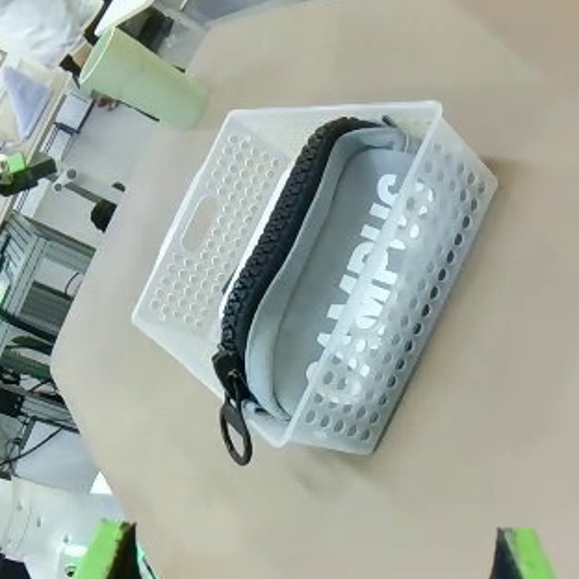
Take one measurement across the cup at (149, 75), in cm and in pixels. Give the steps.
True size ≈ 7.1 cm
Edges: (134, 107), (158, 58)
Size in the image = √((158 - 134)² + (107 - 58)²) = 55 px
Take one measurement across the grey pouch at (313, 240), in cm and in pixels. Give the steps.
True size ≈ 21.7 cm
Edges: (222, 435), (369, 122)
Size in the image = √((369 - 222)² + (435 - 122)²) = 346 px
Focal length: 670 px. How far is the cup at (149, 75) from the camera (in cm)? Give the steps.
Distance = focal length · true size / size in the image = 670 · 7.1 / 55 = 86.5 cm
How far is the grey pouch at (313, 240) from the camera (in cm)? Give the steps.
Distance = focal length · true size / size in the image = 670 · 21.7 / 346 = 42.0 cm
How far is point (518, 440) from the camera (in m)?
0.33
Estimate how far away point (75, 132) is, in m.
4.48
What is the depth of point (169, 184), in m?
0.85
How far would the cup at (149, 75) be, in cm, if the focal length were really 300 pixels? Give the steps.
Distance = focal length · true size / size in the image = 300 · 7.1 / 55 = 38.7 cm
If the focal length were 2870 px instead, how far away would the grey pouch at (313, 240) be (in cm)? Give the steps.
Distance = focal length · true size / size in the image = 2870 · 21.7 / 346 = 180.0 cm
